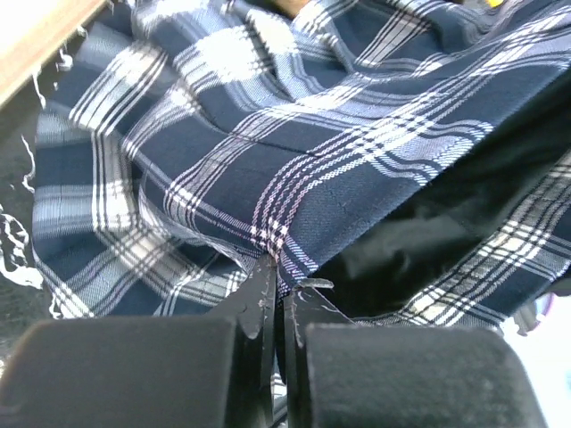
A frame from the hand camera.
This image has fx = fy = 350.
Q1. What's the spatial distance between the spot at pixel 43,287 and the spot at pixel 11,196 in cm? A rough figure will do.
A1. 8

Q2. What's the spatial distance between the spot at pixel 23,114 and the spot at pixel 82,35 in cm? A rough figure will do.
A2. 10

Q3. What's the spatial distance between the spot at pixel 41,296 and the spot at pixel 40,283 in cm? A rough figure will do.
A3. 1

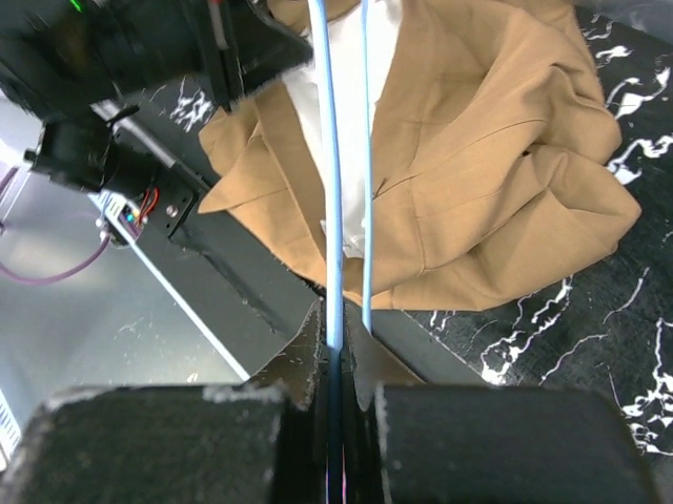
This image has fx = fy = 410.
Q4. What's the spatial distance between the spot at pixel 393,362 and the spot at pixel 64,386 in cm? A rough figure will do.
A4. 65

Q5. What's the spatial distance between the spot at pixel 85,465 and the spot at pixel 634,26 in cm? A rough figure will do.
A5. 45

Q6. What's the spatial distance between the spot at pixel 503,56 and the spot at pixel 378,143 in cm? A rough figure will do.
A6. 12

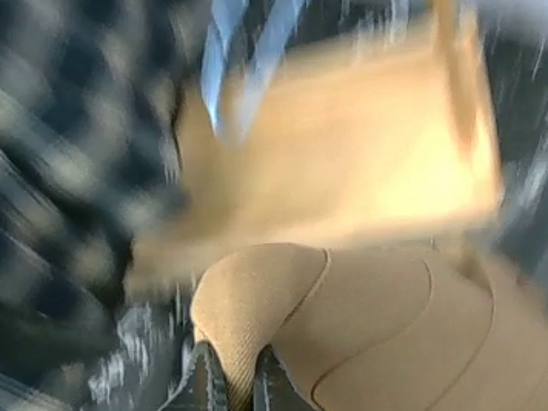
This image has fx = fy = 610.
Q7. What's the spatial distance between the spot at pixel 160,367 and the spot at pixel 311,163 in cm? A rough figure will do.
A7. 29

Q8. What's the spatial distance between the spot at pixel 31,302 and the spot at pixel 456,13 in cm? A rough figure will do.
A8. 40

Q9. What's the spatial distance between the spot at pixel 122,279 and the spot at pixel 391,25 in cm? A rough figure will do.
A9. 44

